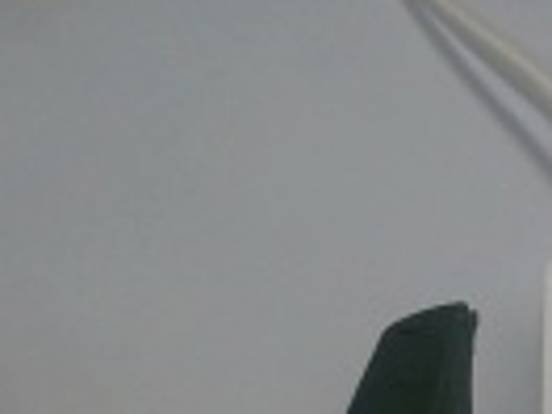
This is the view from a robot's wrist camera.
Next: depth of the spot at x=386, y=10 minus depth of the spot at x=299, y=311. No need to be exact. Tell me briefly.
140 millimeters behind.
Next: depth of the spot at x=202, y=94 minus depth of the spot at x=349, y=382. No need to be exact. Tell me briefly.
135 millimeters behind.
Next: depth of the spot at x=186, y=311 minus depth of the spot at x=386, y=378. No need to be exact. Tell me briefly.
233 millimeters behind.
